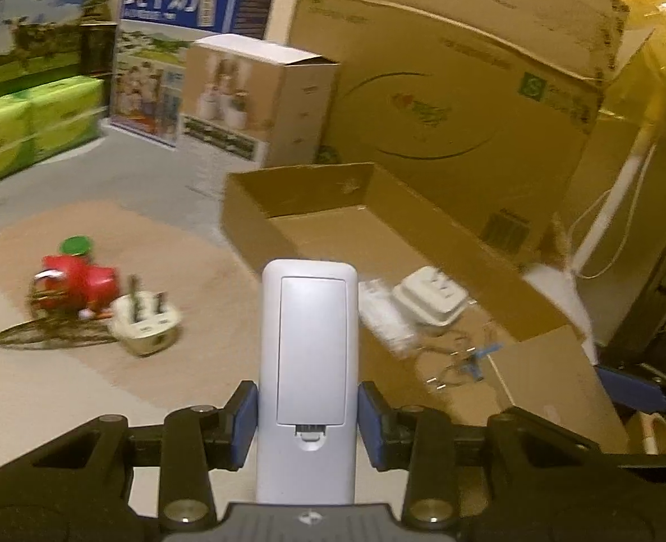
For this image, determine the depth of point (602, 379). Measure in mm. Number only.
207

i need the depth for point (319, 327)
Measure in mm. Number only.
147

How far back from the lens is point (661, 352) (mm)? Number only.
879

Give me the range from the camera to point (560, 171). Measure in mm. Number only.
447

